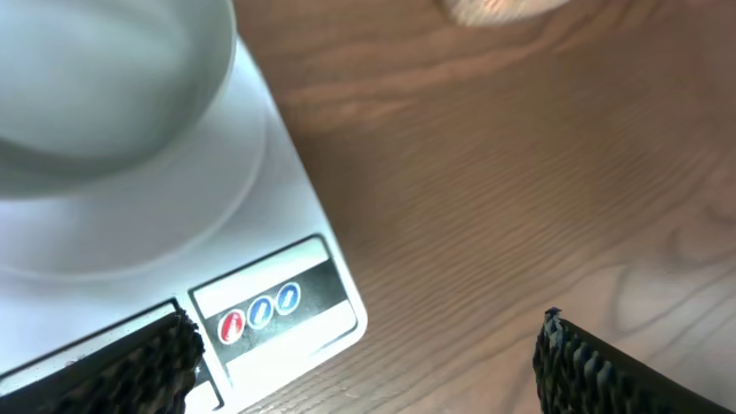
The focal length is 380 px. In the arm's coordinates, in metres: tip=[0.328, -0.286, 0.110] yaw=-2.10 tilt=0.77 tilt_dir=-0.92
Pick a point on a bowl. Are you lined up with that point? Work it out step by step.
Bowl: at (104, 79)
Where the gripper would land, going straight down: (299, 319)
Error right in the image ≈ -0.092 m
Error up in the image ≈ 0.098 m
Image right, in the arm's axes = (cos(yaw), sin(yaw)) = (cos(-2.10), sin(-2.10)) = (-0.505, -0.863)
Image up, in the arm's axes = (-sin(yaw), cos(yaw)) = (0.863, -0.505)
Move = error right * image right + error up * image up = -0.092 * (-0.505, -0.863) + 0.098 * (0.863, -0.505) = (0.131, 0.030) m
New position = tip + move = (0.328, -0.286) + (0.131, 0.030) = (0.459, -0.256) m
Length of the move = sqrt(0.131^2 + 0.030^2) = 0.134 m
Lined up (within 0.02 m)? 0.134 >= 0.02, so no
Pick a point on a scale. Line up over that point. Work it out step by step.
Scale: at (270, 213)
Where the gripper would land, going straight down: (299, 319)
Error right in the image ≈ -0.018 m
Error up in the image ≈ 0.051 m
Image right, in the arm's axes = (cos(yaw), sin(yaw)) = (cos(-2.10), sin(-2.10)) = (-0.505, -0.863)
Image up, in the arm's axes = (-sin(yaw), cos(yaw)) = (0.863, -0.505)
Move = error right * image right + error up * image up = -0.018 * (-0.505, -0.863) + 0.051 * (0.863, -0.505) = (0.053, -0.010) m
New position = tip + move = (0.328, -0.286) + (0.053, -0.010) = (0.381, -0.296) m
Length of the move = sqrt(0.053^2 + (-0.010)^2) = 0.054 m
Lined up before moving (within 0.02 m)? 0.054 >= 0.02, so no
